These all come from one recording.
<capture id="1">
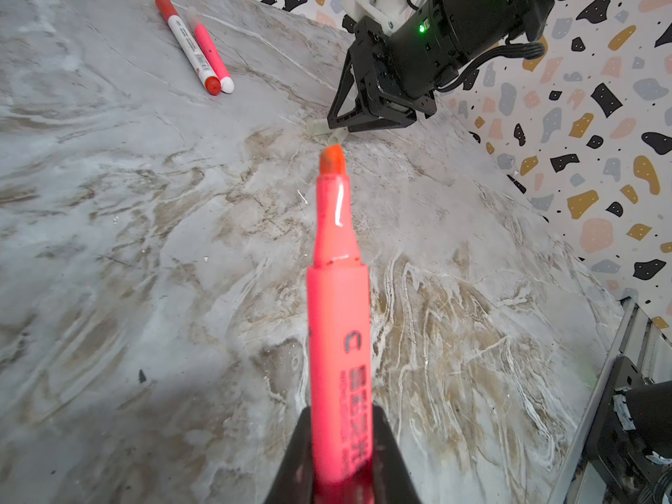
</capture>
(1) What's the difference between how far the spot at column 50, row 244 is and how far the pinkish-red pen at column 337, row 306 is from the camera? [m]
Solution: approximately 0.107 m
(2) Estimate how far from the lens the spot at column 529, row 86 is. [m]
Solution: approximately 0.573 m
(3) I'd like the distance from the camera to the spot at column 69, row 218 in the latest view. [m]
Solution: approximately 0.182 m
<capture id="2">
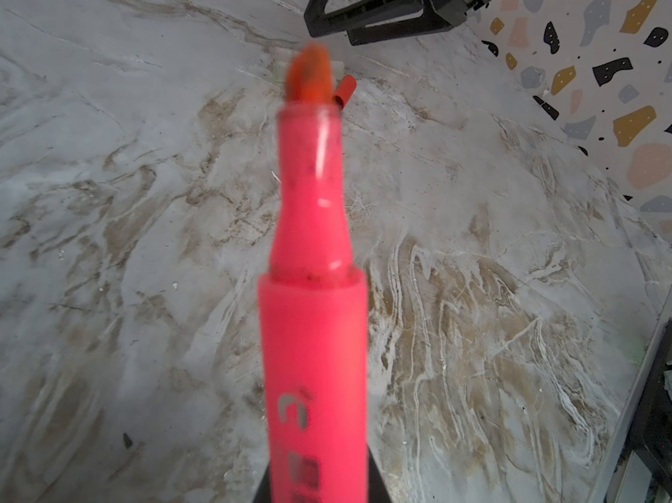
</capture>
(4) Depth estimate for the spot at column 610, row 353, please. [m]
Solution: approximately 0.313 m
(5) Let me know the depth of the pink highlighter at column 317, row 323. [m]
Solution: approximately 0.041 m
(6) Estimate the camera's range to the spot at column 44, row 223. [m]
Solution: approximately 0.177 m
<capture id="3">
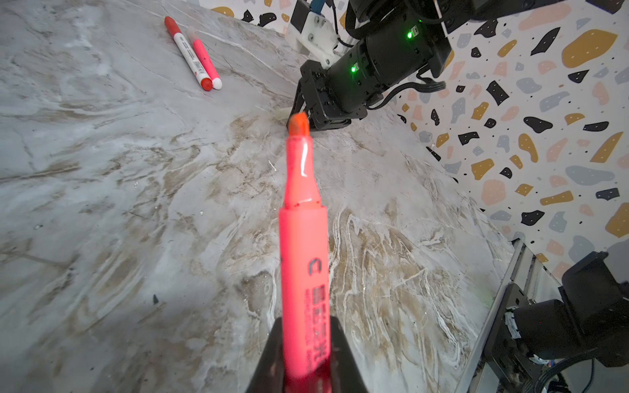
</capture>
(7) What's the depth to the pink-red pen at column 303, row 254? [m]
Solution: approximately 0.064 m
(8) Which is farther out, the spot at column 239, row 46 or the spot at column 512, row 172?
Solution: the spot at column 512, row 172
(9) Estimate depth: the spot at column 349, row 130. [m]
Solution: approximately 0.445 m
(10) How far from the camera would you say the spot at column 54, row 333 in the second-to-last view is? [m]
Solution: approximately 0.154 m
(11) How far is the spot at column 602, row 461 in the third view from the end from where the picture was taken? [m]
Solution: approximately 0.243 m
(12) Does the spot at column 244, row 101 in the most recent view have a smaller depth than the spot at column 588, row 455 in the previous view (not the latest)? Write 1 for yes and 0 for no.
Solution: 0
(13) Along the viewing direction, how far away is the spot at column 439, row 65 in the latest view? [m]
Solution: approximately 0.207 m
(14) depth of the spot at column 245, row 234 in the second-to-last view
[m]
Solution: approximately 0.222 m
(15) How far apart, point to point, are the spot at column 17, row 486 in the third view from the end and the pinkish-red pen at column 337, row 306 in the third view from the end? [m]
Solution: approximately 0.159 m
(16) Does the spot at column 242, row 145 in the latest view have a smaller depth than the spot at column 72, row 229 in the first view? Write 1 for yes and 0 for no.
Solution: 0
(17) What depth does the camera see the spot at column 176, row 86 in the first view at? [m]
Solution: approximately 0.290 m
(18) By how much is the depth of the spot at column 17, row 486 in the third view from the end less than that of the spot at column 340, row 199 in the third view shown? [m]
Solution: 0.199 m
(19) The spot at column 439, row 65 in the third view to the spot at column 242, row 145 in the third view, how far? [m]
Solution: approximately 0.227 m
